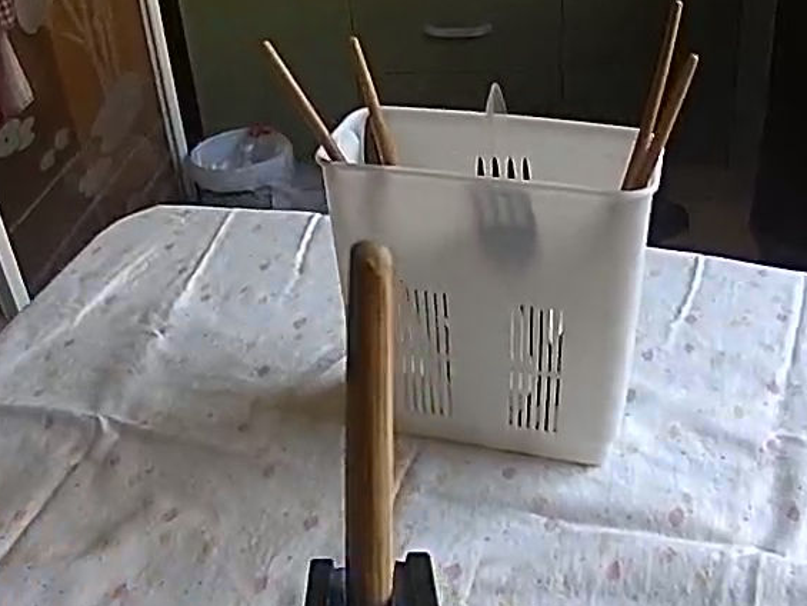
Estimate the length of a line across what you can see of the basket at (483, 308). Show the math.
True size ≈ 16.6 cm
Edges: (449, 440), (501, 107)
Size in pixels = √((501 - 449)² + (440 - 107)²) = 337 px
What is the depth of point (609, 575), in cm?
37.2
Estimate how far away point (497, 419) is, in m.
0.428
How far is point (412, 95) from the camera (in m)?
1.956
